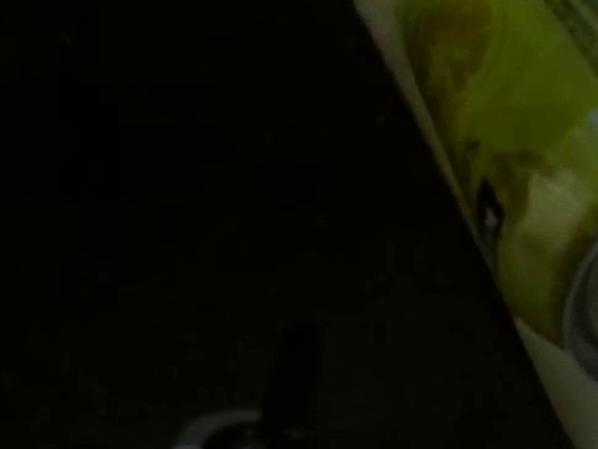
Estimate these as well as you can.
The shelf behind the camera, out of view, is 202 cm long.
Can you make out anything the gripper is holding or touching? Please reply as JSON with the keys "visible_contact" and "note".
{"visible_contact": null, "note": "too dark to tell"}

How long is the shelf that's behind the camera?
The shelf is 202 cm long.

From where the camera stands, is the point at (120,117) or the spot at pixel (409,35) closer?
Measured from the camera, the closer of the point at (120,117) and the spot at pixel (409,35) is the spot at pixel (409,35).

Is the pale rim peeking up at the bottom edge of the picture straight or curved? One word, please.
Curved

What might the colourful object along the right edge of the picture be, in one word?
Can

